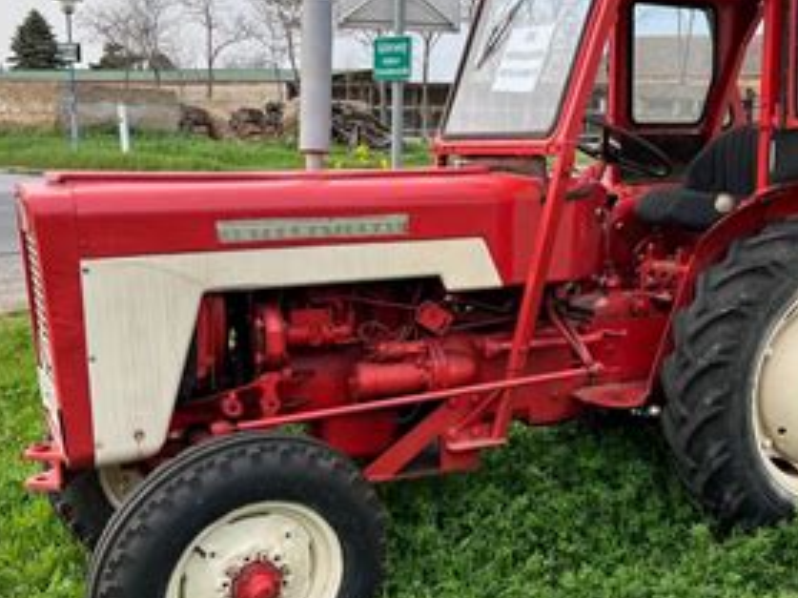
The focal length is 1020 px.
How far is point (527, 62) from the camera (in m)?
3.625
